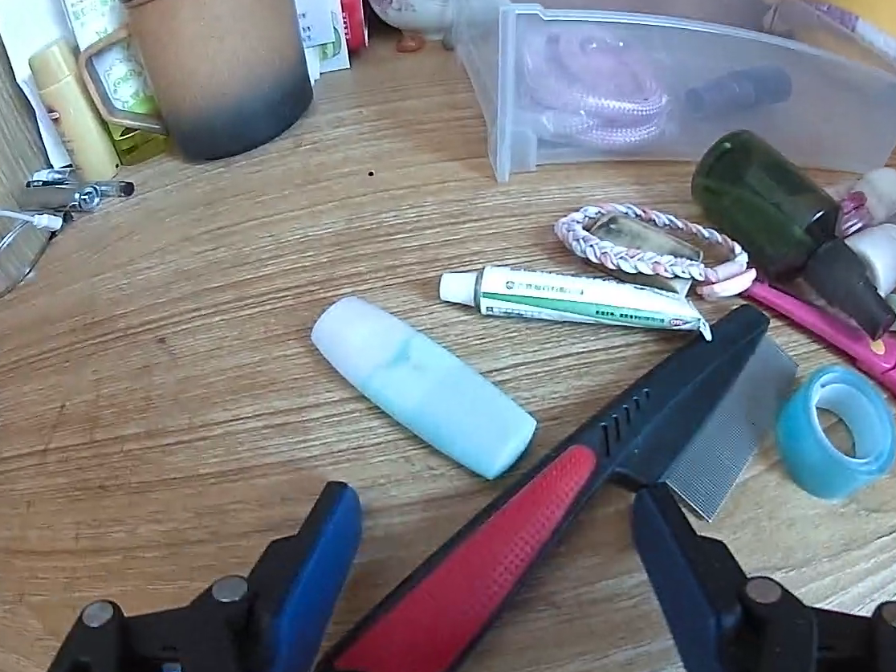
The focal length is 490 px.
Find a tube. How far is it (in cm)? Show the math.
Position in the image: (496, 291)
Edge pixels: (440, 285), (699, 313)
Apparent span = √((699 − 440)² + (313 − 285)²) = 261 px
Actual span ≈ 8.1 cm
Depth = focal length × actual span / apparent span = 490 × 8.1 / 261 = 15.2 cm
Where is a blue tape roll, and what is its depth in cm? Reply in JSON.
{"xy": [817, 465], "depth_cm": 12.0}
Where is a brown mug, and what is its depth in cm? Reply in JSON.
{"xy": [210, 26], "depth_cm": 15.4}
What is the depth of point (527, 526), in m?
0.109
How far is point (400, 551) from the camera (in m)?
0.118
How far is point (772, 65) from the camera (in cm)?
16.4
